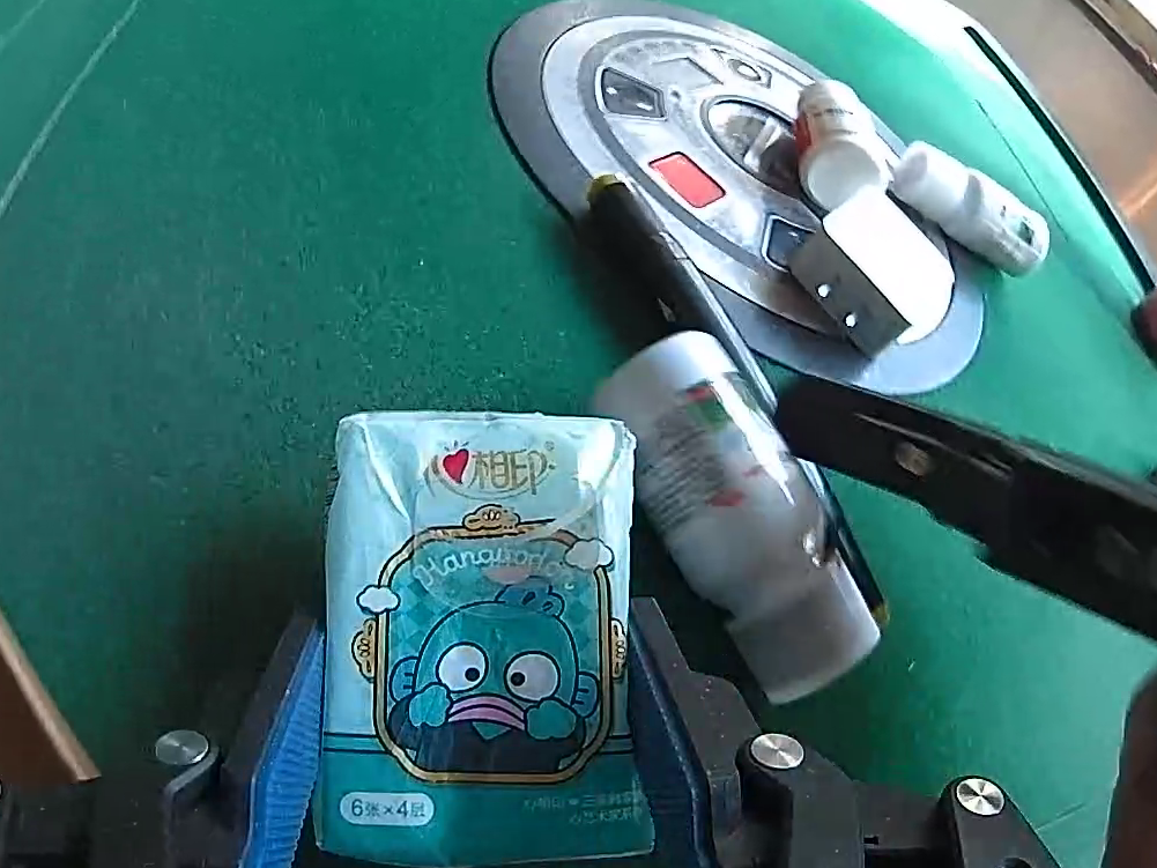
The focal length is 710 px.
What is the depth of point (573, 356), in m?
0.181
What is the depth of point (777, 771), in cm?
7.1
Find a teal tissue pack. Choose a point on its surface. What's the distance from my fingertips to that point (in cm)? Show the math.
Where the fingertips would meet: pixel (473, 636), depth ≈ 13.1 cm
Teal tissue pack: pixel (483, 628), depth ≈ 10.2 cm
Ahead = object depth - fingertip depth = 10.2 - 13.1 = -2.9 cm
Right of the fingertips ≈ 0.2 cm
Down from the fingertips ≈ -0.9 cm
Straight-line distance = √(ahead² + right² + down²) = √((-2.9)² + 0.2² + (-0.9)²) = 3.0 cm
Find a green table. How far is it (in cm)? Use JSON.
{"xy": [206, 178], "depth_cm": 18.4}
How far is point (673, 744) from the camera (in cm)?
8.0
